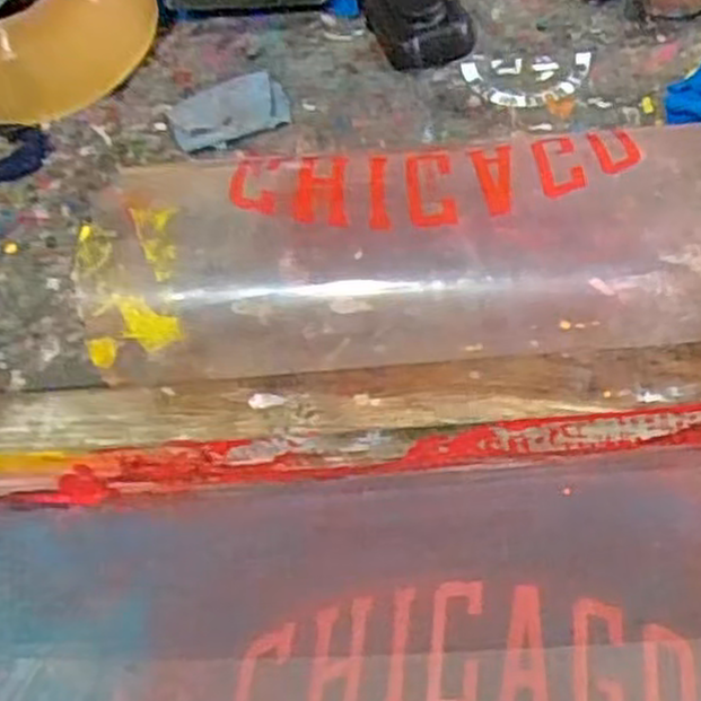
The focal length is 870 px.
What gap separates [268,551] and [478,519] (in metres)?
0.083

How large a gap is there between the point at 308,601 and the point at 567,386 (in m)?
0.127

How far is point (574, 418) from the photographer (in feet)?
1.024

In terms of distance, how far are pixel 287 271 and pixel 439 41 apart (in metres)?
0.175

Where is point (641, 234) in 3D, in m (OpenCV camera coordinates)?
(0.141, -0.057, 0.398)

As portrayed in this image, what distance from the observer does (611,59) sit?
47.8 centimetres

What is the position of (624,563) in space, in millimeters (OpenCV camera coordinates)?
(104, 80, 311)

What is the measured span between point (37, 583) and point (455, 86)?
1.055 feet

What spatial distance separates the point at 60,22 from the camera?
52.1 cm

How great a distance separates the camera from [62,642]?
35.2 centimetres

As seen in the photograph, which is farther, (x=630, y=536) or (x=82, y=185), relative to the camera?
(x=82, y=185)

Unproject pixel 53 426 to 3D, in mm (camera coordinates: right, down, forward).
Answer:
(-109, 29, 365)

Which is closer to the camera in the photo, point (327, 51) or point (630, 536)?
point (630, 536)

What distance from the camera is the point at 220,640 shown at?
0.338 m

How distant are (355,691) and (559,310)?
0.180m

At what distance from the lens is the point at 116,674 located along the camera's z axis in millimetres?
340

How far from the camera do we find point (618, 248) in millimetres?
398

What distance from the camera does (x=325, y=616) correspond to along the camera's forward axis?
1.089ft

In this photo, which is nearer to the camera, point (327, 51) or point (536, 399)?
point (536, 399)

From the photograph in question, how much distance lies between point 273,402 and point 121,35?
297mm

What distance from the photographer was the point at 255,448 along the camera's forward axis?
34.6 cm
